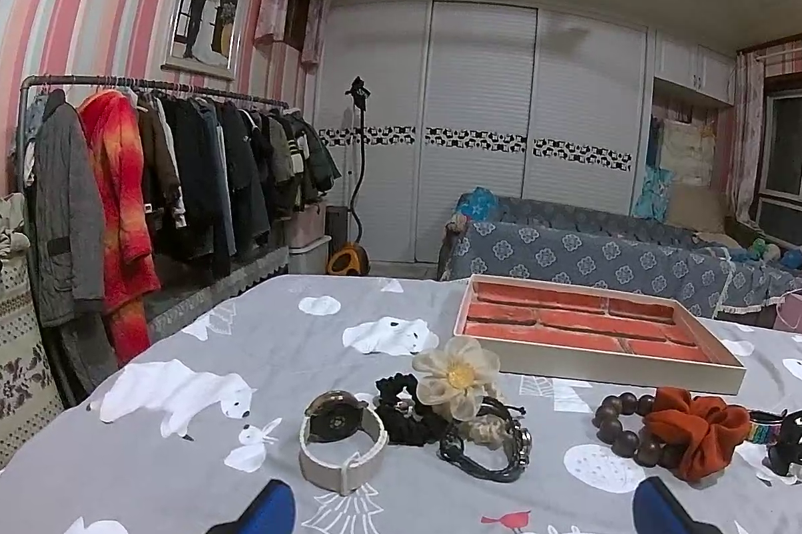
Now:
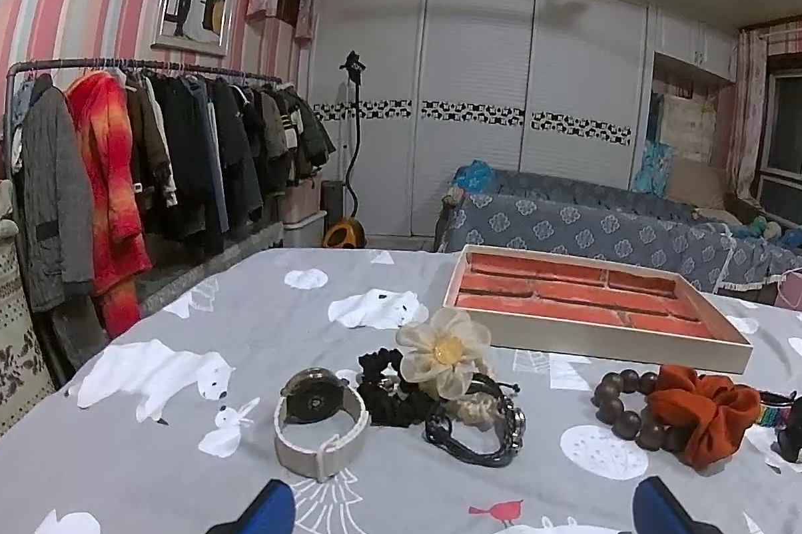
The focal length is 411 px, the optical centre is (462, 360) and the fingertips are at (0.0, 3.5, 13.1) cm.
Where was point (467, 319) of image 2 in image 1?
[477, 346]
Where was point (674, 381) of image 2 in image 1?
[669, 403]
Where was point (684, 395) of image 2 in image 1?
[679, 416]
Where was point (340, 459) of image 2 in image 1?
[362, 474]
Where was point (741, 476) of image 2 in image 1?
[732, 489]
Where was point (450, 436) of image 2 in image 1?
[463, 454]
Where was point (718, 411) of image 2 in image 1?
[710, 429]
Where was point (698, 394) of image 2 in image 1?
[692, 414]
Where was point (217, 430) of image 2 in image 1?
[242, 447]
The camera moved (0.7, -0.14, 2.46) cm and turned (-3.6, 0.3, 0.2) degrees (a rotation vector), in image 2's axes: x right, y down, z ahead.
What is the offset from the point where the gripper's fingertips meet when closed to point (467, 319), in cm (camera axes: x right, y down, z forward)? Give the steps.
Same point in image 1: (477, 346)
Lens distortion: small
With the camera's turn undone = (477, 346) rotated by (3.6, -0.3, -0.2) degrees = (475, 320)
Shift in x = 475 − 467 = 8 px, too small to triangulate
Depth ≈ 29.7 cm
Right of the camera = (x − centre x) × depth ÷ focal length = (467 − 462) × 29.7 ÷ 411 = 0.4 cm
Down from the camera = (y − centre y) × depth ÷ focal length = (319 − 360) × 29.7 ÷ 411 = -3.0 cm
From the fingertips = (right, down, depth) − fingertips = (0.4, -3.0, 29.7) − (0.0, 3.5, 13.1) = (0.4, -6.5, 16.6) cm
Between the fingers? no
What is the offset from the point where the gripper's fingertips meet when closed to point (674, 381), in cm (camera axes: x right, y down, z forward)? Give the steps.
Same point in image 1: (669, 403)
Lens distortion: too large to triangulate
Depth ≈ 29.0 cm
Right of the camera ≈ 16.6 cm
Down from the camera ≈ 1.7 cm
From the fingertips = (right, down, depth) − fingertips = (16.6, 1.7, 29.0) − (0.0, 3.5, 13.1) = (16.6, -1.8, 15.9) cm
Between the fingers? no
